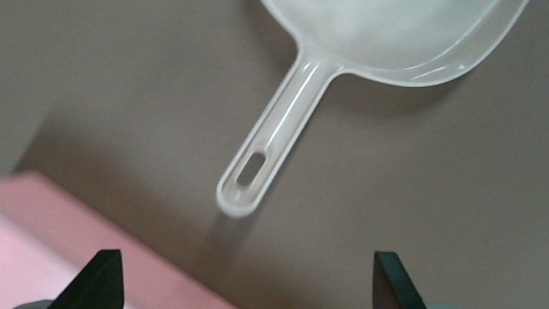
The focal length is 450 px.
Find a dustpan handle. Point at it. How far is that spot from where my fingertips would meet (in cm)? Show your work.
Where the fingertips would meet: pixel (247, 279), depth ≈ 16.4 cm
Dustpan handle: pixel (253, 169), depth ≈ 37.6 cm
Ahead = object depth − fingertip depth = 37.6 − 16.4 = 21.2 cm
Right of the fingertips ≈ -0.9 cm
Down from the fingertips ≈ -1.3 cm
Distance = √(ahead² + right² + down²) = √(21.2² + (-0.9)² + (-1.3)²) = 21.3 cm
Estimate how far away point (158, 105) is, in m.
0.390
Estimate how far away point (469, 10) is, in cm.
38.2
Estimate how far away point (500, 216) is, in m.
0.393
